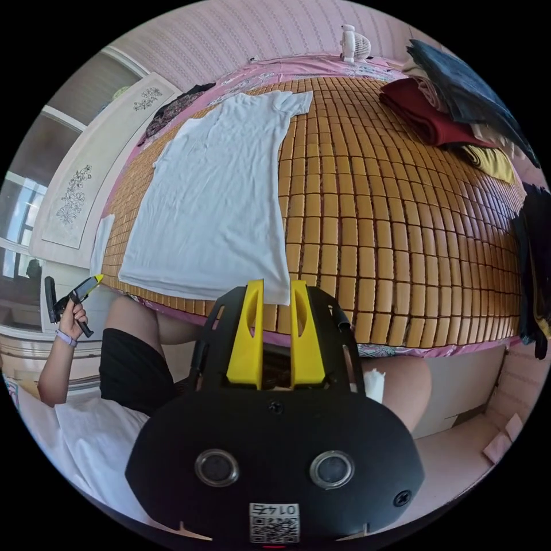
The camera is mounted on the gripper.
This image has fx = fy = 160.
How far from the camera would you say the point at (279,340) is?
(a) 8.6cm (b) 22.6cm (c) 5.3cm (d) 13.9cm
b
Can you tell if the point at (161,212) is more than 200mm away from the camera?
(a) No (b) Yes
b
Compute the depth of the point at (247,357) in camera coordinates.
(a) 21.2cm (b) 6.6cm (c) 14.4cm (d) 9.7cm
b
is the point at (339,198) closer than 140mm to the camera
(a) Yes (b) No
b
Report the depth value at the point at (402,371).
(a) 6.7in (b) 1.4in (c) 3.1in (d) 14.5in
a
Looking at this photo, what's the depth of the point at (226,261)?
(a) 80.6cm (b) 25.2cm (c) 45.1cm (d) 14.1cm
b
